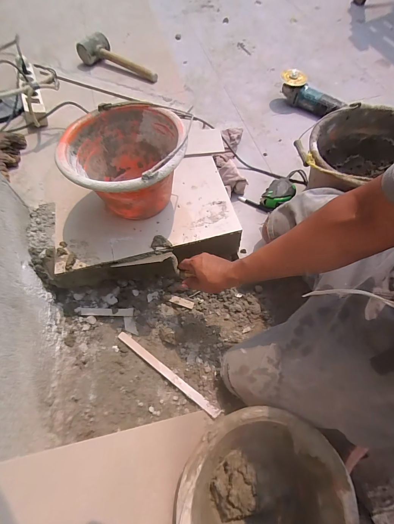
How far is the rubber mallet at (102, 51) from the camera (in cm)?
92.6
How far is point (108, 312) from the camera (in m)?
0.67
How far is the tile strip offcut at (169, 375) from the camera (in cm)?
61.9
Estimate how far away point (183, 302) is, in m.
0.70
